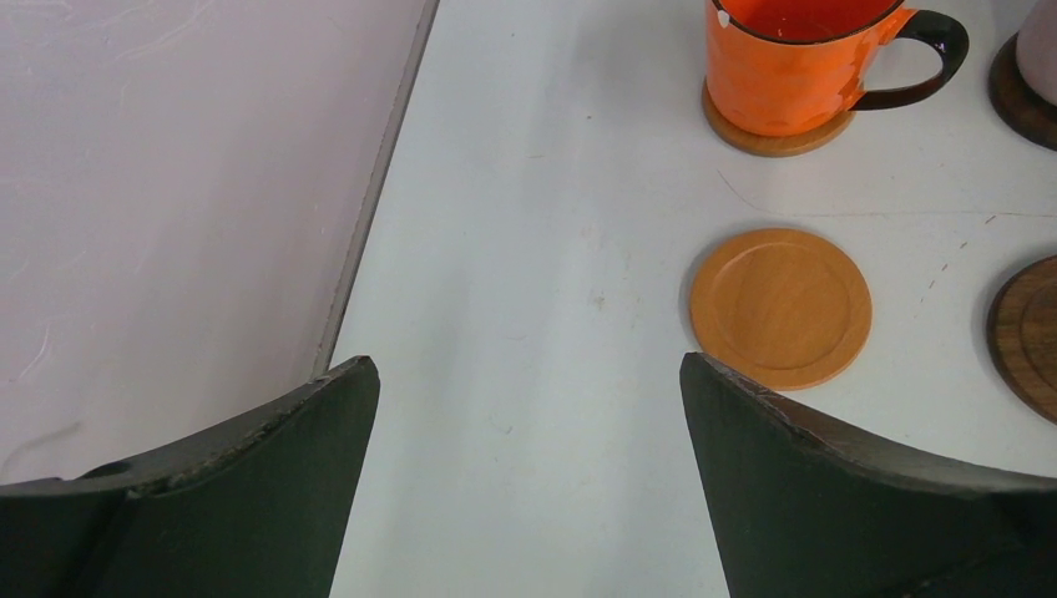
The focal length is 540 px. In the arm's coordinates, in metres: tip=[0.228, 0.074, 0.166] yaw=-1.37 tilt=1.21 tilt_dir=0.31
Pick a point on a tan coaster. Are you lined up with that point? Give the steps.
Tan coaster: at (779, 293)
Spot straight below the gripper: (613, 424)
Error right in the image ≈ 0.093 m
Error up in the image ≈ 0.066 m
Image right, in the arm's axes = (cos(yaw), sin(yaw)) = (cos(-1.37), sin(-1.37)) = (0.199, -0.980)
Image up, in the arm's axes = (-sin(yaw), cos(yaw)) = (0.980, 0.199)
Move = error right × image right + error up × image up = 0.093 × (0.199, -0.980) + 0.066 × (0.980, 0.199) = (0.083, -0.078) m
New position = tip + move = (0.228, 0.074) + (0.083, -0.078) = (0.311, -0.004) m
Distance to move = √(0.083² + (-0.078)²) = 0.114 m
Lined up (within 0.02 m)? 0.114 ≥ 0.02, so no
